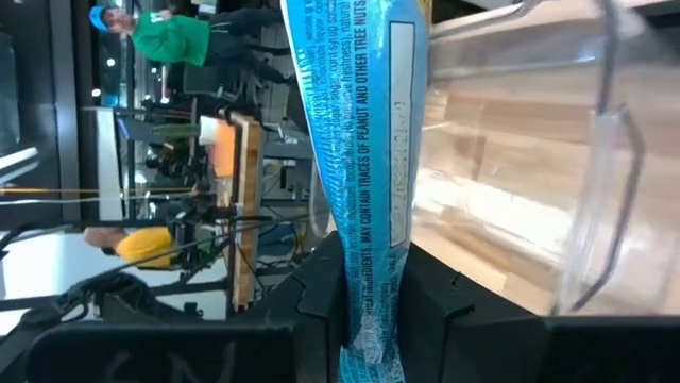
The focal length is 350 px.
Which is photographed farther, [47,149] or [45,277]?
[47,149]

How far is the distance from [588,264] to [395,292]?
18.9cm

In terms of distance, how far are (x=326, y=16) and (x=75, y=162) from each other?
16.558ft

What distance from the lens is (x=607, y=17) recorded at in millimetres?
189

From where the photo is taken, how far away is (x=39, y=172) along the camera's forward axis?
386.8cm

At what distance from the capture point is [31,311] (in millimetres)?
421

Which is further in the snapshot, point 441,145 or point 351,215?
point 441,145

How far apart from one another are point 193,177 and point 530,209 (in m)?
2.226

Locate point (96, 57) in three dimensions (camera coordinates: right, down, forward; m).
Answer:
(-2.874, -1.547, 4.078)

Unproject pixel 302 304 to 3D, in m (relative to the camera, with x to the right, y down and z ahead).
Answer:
(-0.006, 0.021, 0.062)

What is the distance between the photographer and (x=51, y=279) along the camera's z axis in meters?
3.438

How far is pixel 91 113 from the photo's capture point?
412.2 centimetres

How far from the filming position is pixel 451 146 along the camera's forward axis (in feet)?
1.048

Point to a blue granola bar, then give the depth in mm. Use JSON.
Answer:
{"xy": [368, 159], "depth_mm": 71}

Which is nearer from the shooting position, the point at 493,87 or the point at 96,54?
the point at 493,87

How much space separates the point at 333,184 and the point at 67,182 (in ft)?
16.606

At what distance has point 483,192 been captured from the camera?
0.283 meters

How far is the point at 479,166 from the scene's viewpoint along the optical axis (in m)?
0.288
